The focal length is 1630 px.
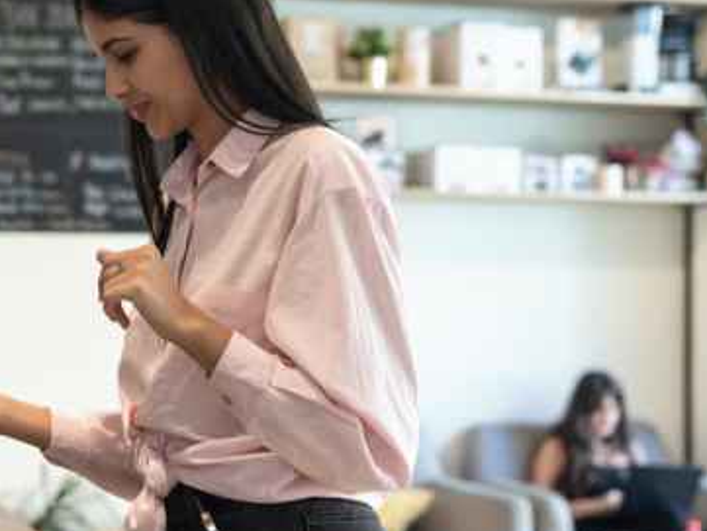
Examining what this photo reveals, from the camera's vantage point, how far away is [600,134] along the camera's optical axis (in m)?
6.16

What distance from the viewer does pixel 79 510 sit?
4.79m

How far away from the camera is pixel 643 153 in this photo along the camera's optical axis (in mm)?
6150

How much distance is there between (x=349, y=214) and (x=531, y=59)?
169 inches

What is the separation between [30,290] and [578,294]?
212cm

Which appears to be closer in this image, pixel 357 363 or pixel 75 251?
pixel 357 363

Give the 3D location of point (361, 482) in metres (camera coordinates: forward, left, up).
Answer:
(1.58, -0.01, -0.21)

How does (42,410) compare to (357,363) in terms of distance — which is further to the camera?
(42,410)

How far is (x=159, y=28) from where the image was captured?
1.64 m

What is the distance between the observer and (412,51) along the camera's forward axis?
569cm

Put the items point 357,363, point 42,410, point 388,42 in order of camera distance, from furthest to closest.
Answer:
point 388,42
point 42,410
point 357,363

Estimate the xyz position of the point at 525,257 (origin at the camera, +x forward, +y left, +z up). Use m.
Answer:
(6.06, -0.62, 0.03)

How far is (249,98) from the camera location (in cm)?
167

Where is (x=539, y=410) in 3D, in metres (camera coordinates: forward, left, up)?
(6.07, -0.67, -0.53)

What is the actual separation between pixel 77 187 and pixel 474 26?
151 cm

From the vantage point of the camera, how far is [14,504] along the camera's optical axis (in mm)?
4866

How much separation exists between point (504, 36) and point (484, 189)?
528mm

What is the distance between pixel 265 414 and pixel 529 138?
4627mm

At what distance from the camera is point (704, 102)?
5.94 m

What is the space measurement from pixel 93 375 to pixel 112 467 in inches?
129

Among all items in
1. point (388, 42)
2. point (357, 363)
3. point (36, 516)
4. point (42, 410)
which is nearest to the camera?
point (357, 363)

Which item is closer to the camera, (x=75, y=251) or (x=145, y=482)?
(x=145, y=482)

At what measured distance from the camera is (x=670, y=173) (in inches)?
235
